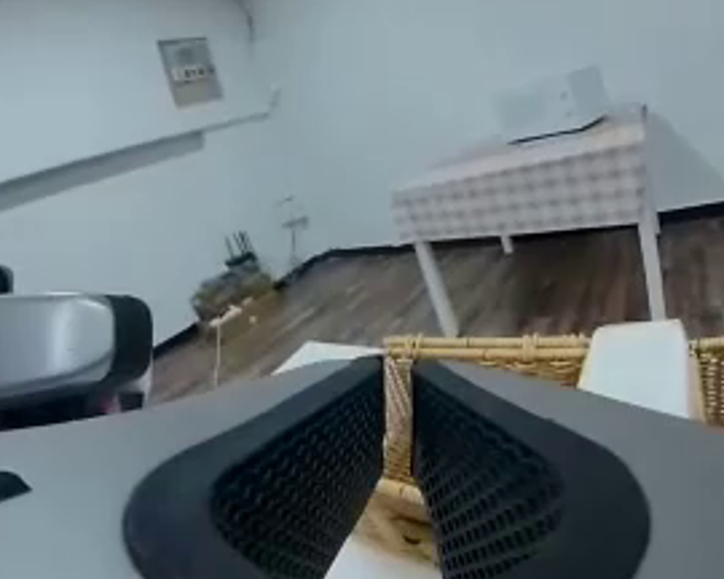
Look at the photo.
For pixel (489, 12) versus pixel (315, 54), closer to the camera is pixel (489, 12).
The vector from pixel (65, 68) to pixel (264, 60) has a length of 1.6 m.
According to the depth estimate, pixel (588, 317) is 1.6 m from the camera.
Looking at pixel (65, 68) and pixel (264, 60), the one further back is pixel (264, 60).
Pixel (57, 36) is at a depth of 1.9 m.
